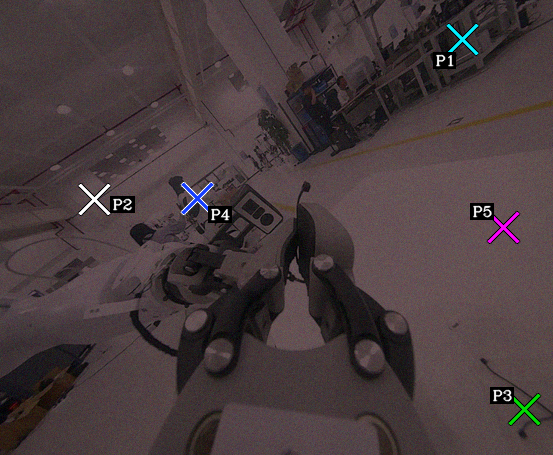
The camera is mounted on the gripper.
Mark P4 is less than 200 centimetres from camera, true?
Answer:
No.
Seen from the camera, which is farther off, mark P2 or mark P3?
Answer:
Mark P2.
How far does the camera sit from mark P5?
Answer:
26 centimetres.
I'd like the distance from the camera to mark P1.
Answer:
243 centimetres.
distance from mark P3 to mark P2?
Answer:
784 centimetres.
